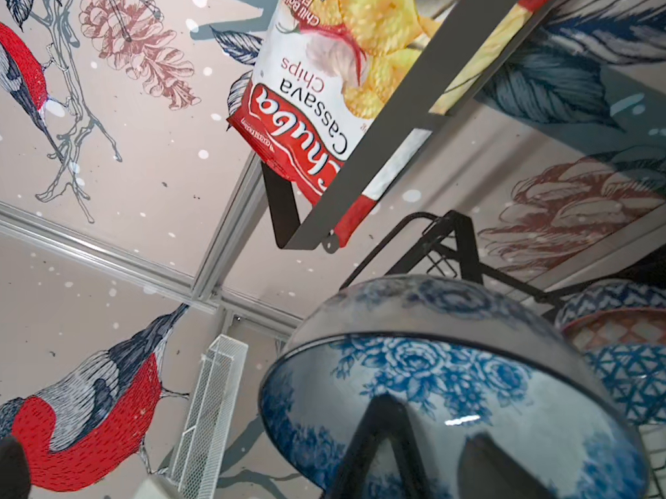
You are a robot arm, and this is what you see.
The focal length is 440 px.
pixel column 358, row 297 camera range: 15.2 cm
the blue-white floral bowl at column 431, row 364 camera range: 21.1 cm
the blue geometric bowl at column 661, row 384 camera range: 41.7 cm
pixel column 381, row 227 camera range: 68.1 cm
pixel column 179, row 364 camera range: 78.2 cm
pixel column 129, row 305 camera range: 77.9 cm
